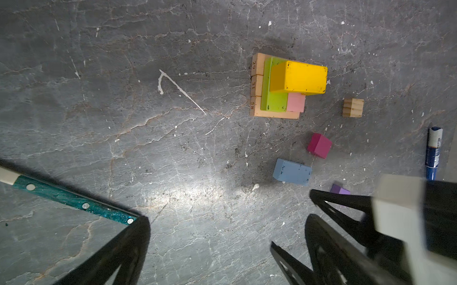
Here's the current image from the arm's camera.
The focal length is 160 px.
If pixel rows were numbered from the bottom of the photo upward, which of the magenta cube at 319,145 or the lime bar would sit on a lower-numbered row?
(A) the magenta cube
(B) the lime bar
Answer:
A
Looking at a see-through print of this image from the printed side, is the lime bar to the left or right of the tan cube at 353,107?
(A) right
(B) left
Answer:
B
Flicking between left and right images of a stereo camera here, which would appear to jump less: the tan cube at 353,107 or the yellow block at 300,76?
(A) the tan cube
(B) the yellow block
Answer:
A
